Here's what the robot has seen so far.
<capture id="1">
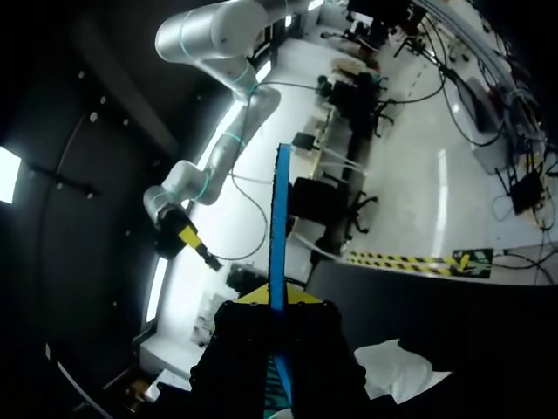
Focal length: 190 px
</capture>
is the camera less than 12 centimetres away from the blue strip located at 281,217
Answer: Yes.
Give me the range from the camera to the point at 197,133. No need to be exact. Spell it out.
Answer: Two hundred eighty-six centimetres.
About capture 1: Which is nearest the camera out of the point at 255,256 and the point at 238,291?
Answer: The point at 238,291.
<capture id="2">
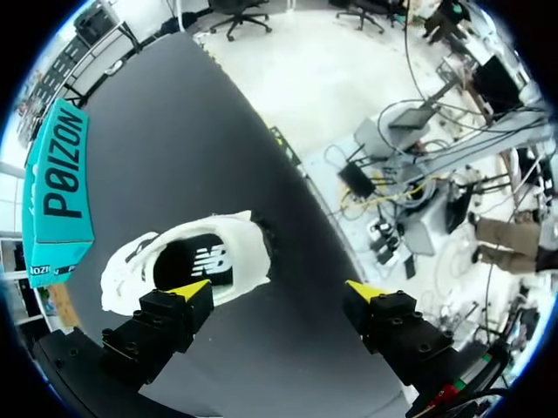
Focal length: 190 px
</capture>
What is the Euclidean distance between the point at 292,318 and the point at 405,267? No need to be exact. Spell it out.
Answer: One hundred eleven centimetres.
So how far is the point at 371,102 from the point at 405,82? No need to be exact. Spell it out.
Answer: Sixty-nine centimetres.
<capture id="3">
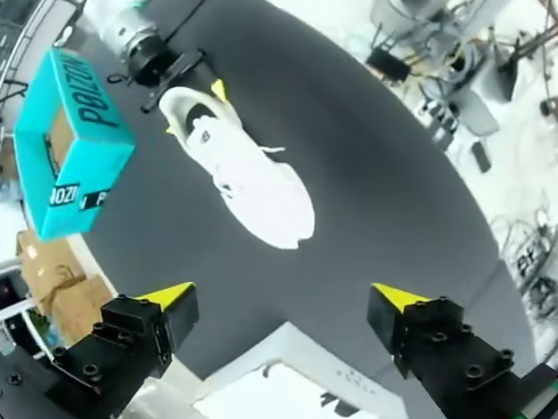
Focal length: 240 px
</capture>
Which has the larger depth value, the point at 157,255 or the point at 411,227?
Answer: The point at 157,255.
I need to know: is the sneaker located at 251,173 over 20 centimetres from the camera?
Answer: Yes.
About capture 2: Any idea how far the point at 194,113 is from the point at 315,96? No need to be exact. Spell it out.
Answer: One hundred twelve centimetres.
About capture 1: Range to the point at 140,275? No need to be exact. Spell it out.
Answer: Two hundred fifty-seven centimetres.
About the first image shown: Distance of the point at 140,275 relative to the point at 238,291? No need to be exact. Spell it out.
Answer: One hundred ninety-eight centimetres.
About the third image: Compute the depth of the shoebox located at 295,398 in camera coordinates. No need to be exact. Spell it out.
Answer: Thirty-one centimetres.
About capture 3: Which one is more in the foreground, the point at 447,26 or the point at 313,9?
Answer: The point at 447,26.
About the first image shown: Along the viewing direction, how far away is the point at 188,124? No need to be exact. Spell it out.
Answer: Two hundred eighty-seven centimetres.
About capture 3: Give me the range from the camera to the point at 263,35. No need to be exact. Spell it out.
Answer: Thirty-five centimetres.
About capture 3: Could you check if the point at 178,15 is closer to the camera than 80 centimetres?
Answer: Yes.
